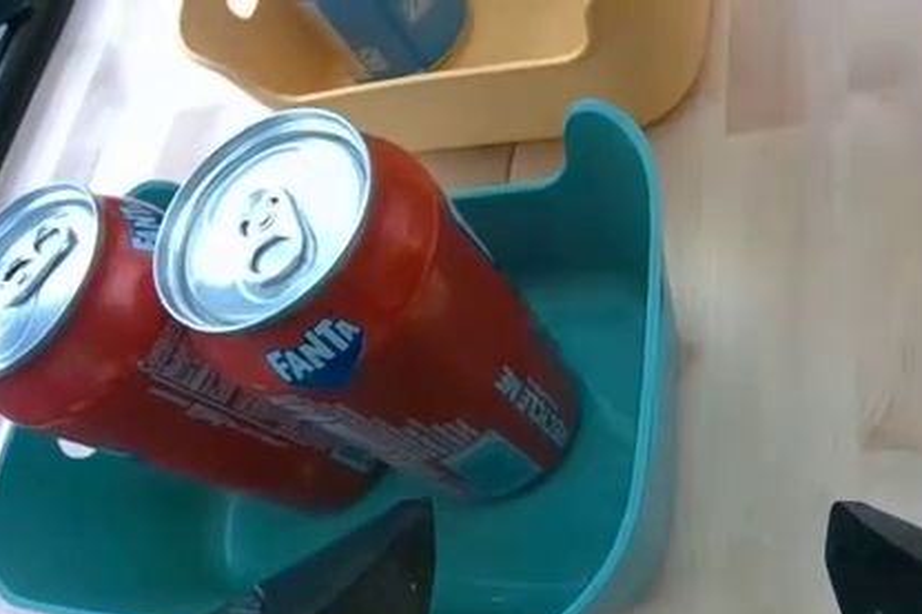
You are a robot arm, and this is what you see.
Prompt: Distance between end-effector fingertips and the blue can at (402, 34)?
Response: About 27.7 cm.

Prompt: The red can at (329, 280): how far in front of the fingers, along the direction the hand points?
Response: About 4.1 cm.

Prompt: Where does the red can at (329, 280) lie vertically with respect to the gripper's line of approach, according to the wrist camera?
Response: Up 3.1 cm.

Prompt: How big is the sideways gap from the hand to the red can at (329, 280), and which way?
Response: Left 5.6 cm.

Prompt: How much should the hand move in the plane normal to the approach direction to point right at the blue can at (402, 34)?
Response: Left 8.2 cm, up 10.1 cm.

